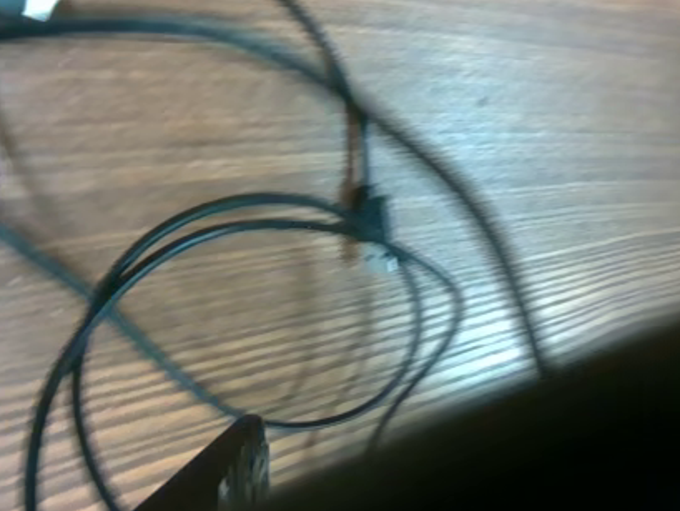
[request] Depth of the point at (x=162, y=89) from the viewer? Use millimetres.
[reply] 171 mm
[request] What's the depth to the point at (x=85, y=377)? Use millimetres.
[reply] 183 mm
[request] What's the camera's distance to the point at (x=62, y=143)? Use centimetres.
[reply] 16.3 cm
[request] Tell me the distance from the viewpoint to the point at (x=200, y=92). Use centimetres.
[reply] 17.6 cm
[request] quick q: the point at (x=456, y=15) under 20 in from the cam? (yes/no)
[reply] yes
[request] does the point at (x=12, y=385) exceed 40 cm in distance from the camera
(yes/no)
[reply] no
